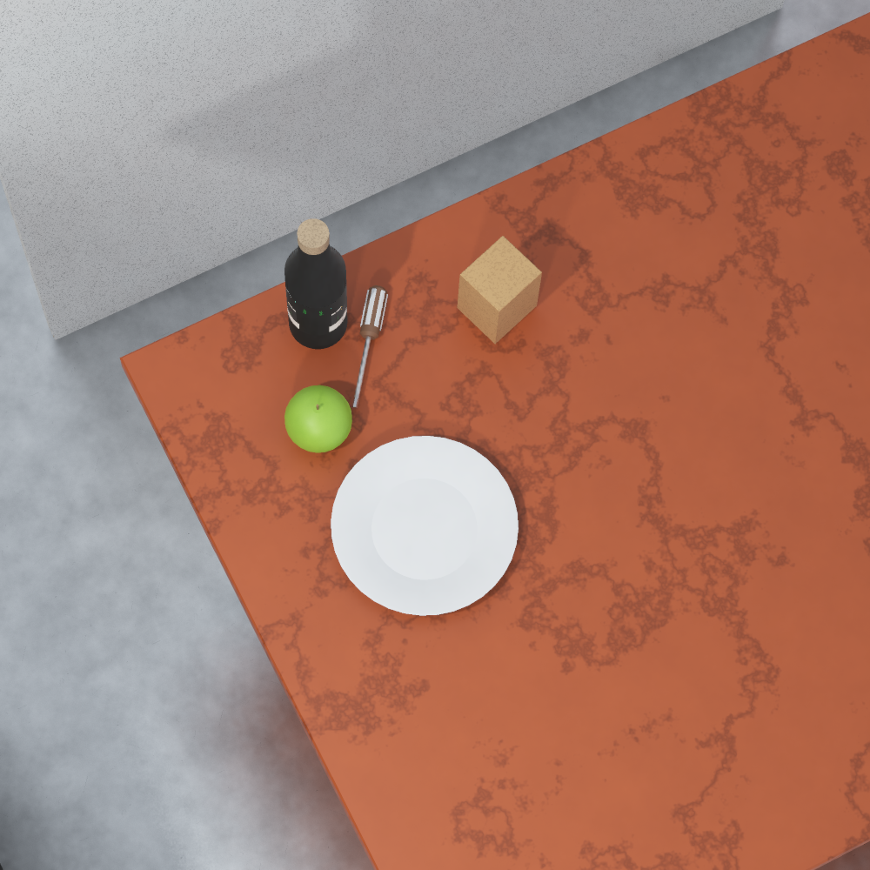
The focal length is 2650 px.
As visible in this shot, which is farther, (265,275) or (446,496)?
(265,275)

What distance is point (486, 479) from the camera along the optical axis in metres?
2.638

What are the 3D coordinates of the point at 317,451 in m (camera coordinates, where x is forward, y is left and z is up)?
(2.630, 0.116, -0.017)

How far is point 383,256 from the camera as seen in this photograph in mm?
2728

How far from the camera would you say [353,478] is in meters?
2.633

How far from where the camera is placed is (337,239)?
11.660ft

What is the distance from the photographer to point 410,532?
2630 millimetres

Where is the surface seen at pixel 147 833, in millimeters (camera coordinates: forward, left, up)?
(3294, 358, -496)

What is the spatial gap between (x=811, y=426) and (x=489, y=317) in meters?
0.345

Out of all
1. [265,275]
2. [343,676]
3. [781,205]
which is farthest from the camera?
[265,275]

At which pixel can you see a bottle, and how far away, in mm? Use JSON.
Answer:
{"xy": [316, 288], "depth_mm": 2551}

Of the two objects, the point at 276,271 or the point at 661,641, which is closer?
the point at 661,641

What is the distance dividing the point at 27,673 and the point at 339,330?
2.955ft

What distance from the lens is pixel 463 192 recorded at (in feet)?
11.745

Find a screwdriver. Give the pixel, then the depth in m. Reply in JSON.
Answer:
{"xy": [370, 328], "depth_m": 2.681}

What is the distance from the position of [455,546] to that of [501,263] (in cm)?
28.5

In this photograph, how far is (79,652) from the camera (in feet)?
11.041

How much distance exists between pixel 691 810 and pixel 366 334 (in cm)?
57.6

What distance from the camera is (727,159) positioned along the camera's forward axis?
2.771m
